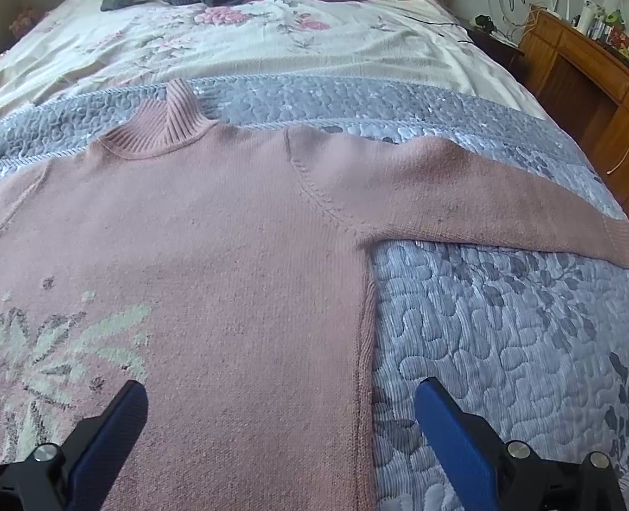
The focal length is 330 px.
The actual distance between the surface at x=216, y=363 and the surface at x=315, y=149 is close to 10.2 inches.
The z-distance from the camera to the surface at x=226, y=466 is 6.8 inches.
In camera coordinates, the surface at x=165, y=129 has a depth of 14.9 inches.
The surface at x=331, y=120 appears at a camera distance of 16.4 inches.
Between the surface at x=546, y=212 and the surface at x=306, y=295, the one closer to the camera is the surface at x=306, y=295.
